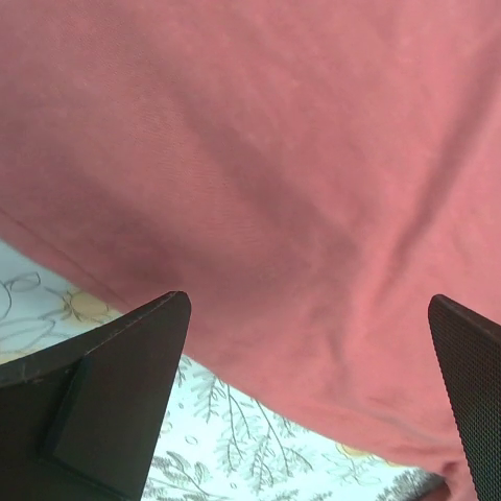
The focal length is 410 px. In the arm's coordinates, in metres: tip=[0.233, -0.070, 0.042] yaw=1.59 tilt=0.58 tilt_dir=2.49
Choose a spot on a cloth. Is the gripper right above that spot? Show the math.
Cloth: at (318, 166)
Spot straight below the gripper: (279, 268)
Offset right in the image ~ 0.017 m
Offset up in the image ~ 0.043 m
Image right, in the arm's axes = (cos(yaw), sin(yaw)) = (cos(1.59), sin(1.59)) = (-0.019, 1.000)
Image up, in the arm's axes = (-sin(yaw), cos(yaw)) = (-1.000, -0.019)
Move = offset right * image right + offset up * image up = 0.017 * (-0.019, 1.000) + 0.043 * (-1.000, -0.019) = (-0.043, 0.016) m
Target = tip + move = (0.233, -0.070) + (-0.043, 0.016) = (0.190, -0.054) m
Length of the move = sqrt((-0.043)**2 + 0.016**2) = 0.046 m
Lined up (within 0.02 m)? 0.046 >= 0.02, so no
